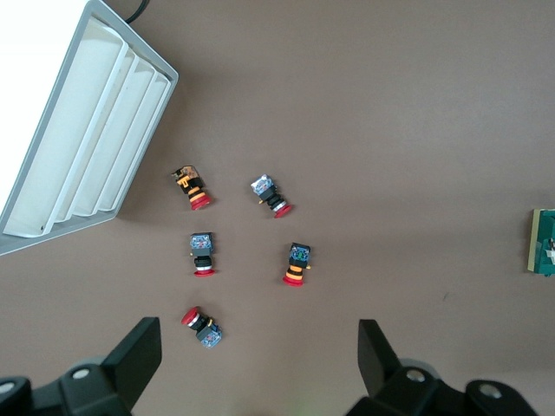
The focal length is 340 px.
[request] My hand camera: how far up or down to the white stepped bin seen at (82, 139) from my aim, in millimeters?
[reply] 126mm up
[request] How far past the fingertips, in the pointing direction, is the white stepped bin seen at (82, 139), in millimeters?
[reply] approx. 240mm
[request] Could you tell me how far to the left or right the white stepped bin seen at (82, 139) is from the fingers, in millimeters?
[reply] 223mm left
